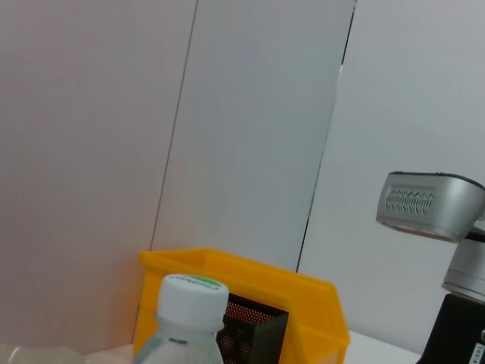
Q: width of the bottle cap at (193, 301)?
(a) 1 cm
(b) 3 cm
A: b
Q: Which one is more distant from the lens: the bottle cap at (193, 301) or the yellow bin at (315, 340)?
(a) the yellow bin
(b) the bottle cap
A: a
